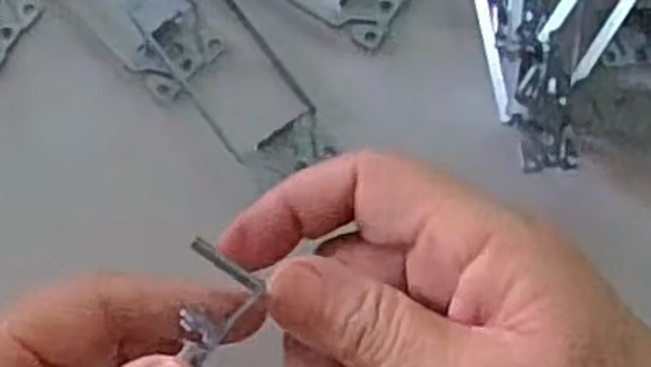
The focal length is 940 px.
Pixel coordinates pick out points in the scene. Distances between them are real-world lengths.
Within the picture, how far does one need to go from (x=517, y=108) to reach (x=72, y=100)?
15.8cm

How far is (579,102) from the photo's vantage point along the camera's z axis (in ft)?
1.12

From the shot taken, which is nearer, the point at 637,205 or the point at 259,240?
the point at 259,240

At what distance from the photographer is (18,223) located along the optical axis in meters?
0.34

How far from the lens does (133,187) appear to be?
0.34m

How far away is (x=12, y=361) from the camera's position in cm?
25.1

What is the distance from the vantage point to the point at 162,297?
10.62 inches

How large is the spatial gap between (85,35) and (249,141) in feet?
0.24

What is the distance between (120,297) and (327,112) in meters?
0.11

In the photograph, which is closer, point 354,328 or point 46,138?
point 354,328

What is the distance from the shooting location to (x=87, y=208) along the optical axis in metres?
0.34

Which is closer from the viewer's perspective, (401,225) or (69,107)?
(401,225)

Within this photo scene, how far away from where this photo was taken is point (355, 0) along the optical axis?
1.149 feet

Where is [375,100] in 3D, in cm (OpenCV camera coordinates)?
(1.8, -3.0, 34.6)

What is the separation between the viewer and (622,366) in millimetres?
245

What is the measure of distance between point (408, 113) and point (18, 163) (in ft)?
0.47

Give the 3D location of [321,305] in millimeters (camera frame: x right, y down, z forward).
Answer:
(-1, 33, 257)

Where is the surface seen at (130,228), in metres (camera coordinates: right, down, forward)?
(-0.071, 0.016, 0.340)

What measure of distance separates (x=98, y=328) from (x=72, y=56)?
0.12 m

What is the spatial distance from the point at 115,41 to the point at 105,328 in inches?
4.69

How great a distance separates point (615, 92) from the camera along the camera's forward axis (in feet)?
1.12
